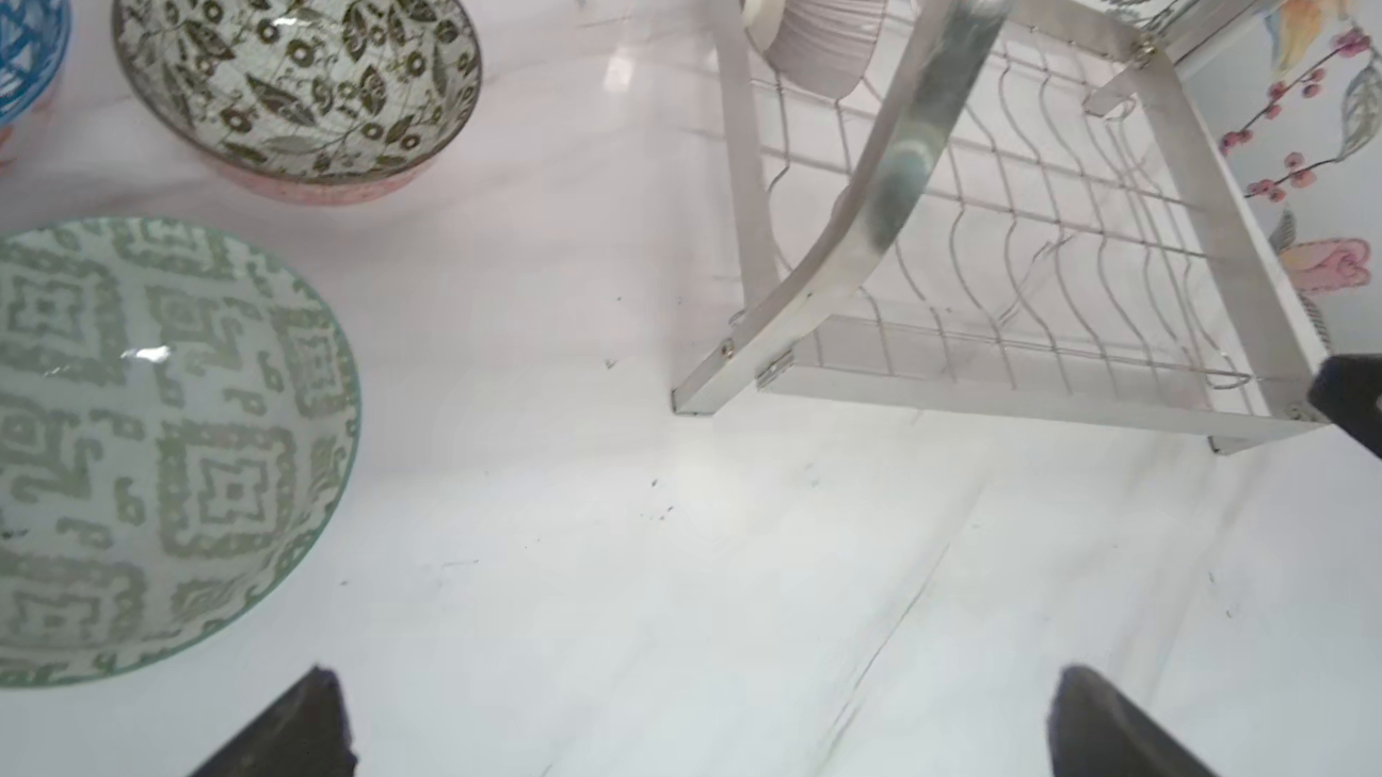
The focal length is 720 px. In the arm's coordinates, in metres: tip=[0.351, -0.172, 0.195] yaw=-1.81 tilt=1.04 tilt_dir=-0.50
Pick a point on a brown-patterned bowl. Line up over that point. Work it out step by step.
Brown-patterned bowl: pixel (296, 44)
Spot straight below the gripper: (473, 733)
Offset right in the image ≈ -0.111 m
Offset up in the image ≈ 0.236 m
Image right, in the arm's axes = (cos(yaw), sin(yaw)) = (cos(-1.81), sin(-1.81)) = (-0.237, -0.972)
Image up, in the arm's axes = (-sin(yaw), cos(yaw)) = (0.972, -0.237)
Move = offset right × image right + offset up × image up = -0.111 × (-0.237, -0.972) + 0.236 × (0.972, -0.237) = (0.256, 0.052) m
New position = tip + move = (0.351, -0.172) + (0.256, 0.052) = (0.607, -0.120) m
Distance to move = √(0.256² + 0.052²) = 0.261 m
Lined up to begin with (within 0.02 m)? 0.261 ≥ 0.02, so no
